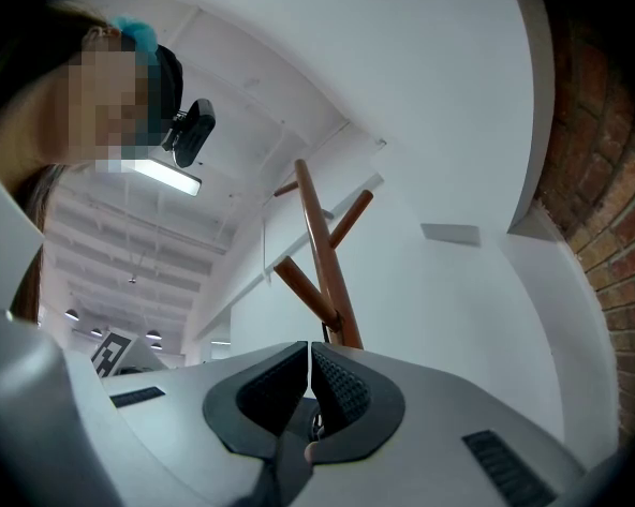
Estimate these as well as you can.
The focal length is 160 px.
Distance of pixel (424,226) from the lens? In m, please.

roughly 0.55 m

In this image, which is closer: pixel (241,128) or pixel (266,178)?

pixel (241,128)

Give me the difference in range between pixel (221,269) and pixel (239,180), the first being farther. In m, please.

roughly 0.87 m

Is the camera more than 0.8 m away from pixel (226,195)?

yes

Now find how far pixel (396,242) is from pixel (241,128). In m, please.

roughly 1.69 m

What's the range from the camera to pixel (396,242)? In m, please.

roughly 0.73 m

